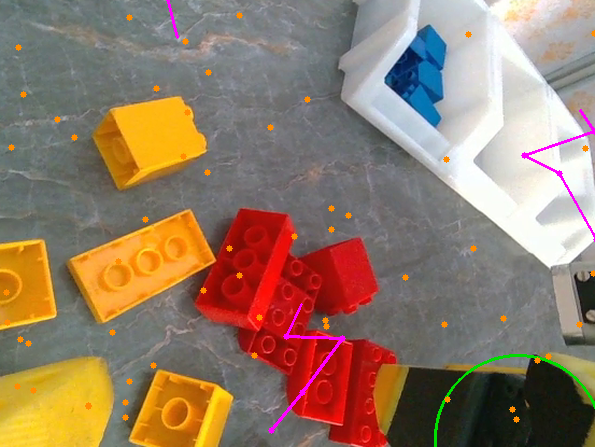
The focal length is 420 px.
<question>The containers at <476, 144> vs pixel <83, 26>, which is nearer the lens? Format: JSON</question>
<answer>{"value": "pixel <83, 26>"}</answer>
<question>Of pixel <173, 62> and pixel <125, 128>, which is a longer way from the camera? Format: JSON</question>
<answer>{"value": "pixel <173, 62>"}</answer>
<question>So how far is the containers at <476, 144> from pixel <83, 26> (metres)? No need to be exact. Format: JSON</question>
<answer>{"value_m": 0.31}</answer>
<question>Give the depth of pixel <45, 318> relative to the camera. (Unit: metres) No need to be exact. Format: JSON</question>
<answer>{"value_m": 0.17}</answer>
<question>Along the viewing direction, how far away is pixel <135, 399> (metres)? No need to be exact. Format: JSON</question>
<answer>{"value_m": 0.20}</answer>
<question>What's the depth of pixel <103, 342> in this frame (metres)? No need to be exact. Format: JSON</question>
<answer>{"value_m": 0.20}</answer>
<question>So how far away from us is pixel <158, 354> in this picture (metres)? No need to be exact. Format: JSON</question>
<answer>{"value_m": 0.21}</answer>
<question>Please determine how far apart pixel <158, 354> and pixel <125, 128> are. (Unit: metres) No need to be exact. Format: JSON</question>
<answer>{"value_m": 0.11}</answer>
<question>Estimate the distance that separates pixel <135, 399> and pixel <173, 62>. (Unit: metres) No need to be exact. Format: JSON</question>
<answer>{"value_m": 0.19}</answer>
